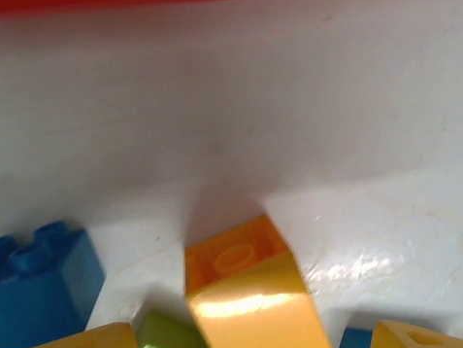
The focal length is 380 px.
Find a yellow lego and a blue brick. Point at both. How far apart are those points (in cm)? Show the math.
Yellow lego: pixel (251, 306), depth: about 10.5 cm
Blue brick: pixel (15, 299), depth: about 9.3 cm
Difference in the image plane: about 5.9 cm
Depth difference = 10.5 - 9.3 = 1.2 cm
Distance = sqrt(difference in the image plane^2 + depth difference^2) = sqrt(5.9^2 + 1.2^2) = 6.0 cm
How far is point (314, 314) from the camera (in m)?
0.108
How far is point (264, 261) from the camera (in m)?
0.103
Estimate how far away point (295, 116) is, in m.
0.123
